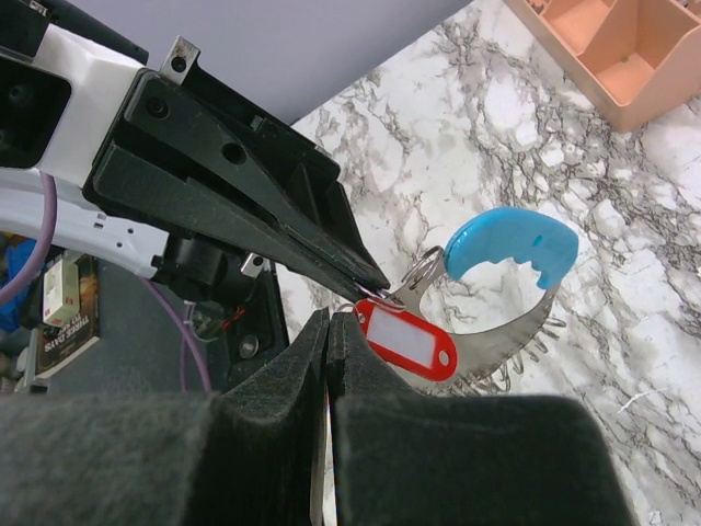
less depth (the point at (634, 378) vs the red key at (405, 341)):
the red key at (405, 341)
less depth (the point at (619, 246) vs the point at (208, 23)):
the point at (619, 246)
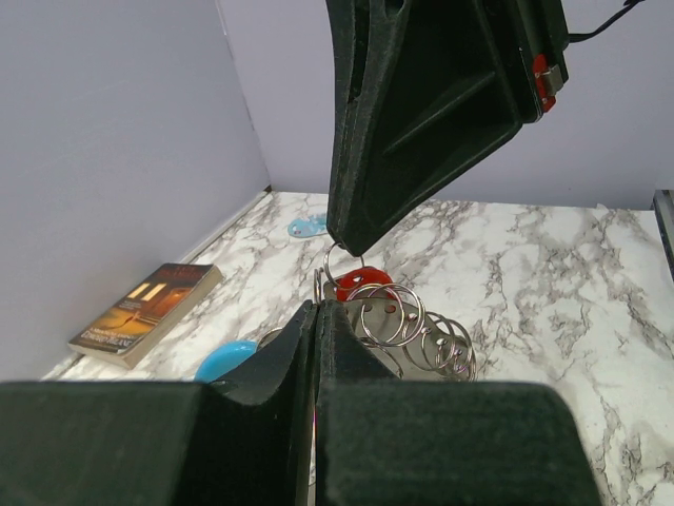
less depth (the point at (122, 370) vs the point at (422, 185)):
the point at (422, 185)
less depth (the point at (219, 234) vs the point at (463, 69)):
the point at (463, 69)
